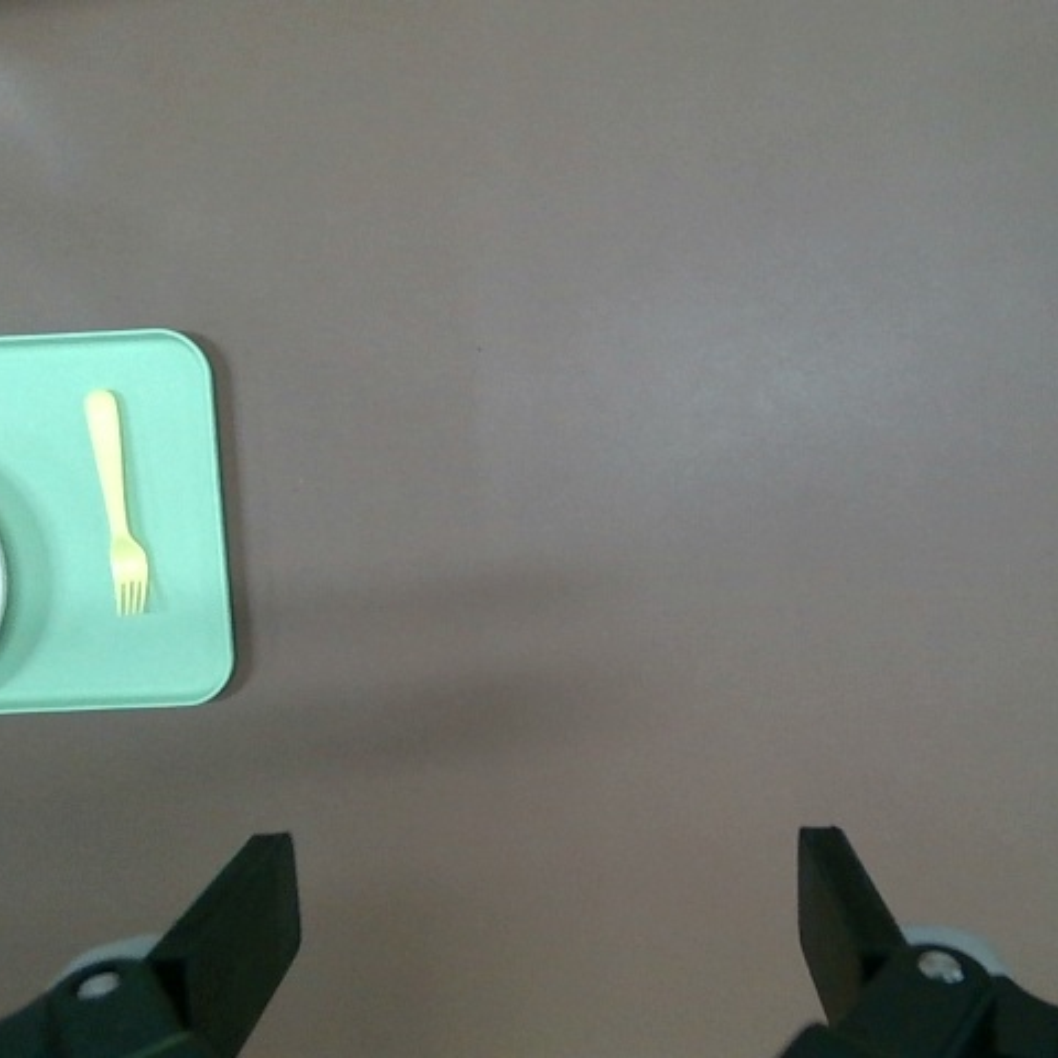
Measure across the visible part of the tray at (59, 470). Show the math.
True size ≈ 26.6 cm
Endpoints: (52, 336), (73, 708)
Size in pixels = √((73 − 52)² + (708 − 336)²) = 373 px
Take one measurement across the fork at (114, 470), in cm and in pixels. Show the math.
True size ≈ 15.8 cm
Endpoints: (102, 392), (136, 614)
Size in pixels = √((136 − 102)² + (614 − 392)²) = 225 px
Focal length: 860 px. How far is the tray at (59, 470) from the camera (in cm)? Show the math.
Distance = focal length × true size ÷ size in pixels = 860 × 26.6 ÷ 373 = 61.3 cm
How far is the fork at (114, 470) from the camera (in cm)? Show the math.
Distance = focal length × true size ÷ size in pixels = 860 × 15.8 ÷ 225 = 60.4 cm
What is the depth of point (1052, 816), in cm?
61.3
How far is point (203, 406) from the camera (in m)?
0.594
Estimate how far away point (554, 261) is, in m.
0.583
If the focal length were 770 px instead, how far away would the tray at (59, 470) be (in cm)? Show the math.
Distance = focal length × true size ÷ size in pixels = 770 × 26.6 ÷ 373 = 54.9 cm
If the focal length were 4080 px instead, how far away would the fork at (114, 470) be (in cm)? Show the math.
Distance = focal length × true size ÷ size in pixels = 4080 × 15.8 ÷ 225 = 286.5 cm
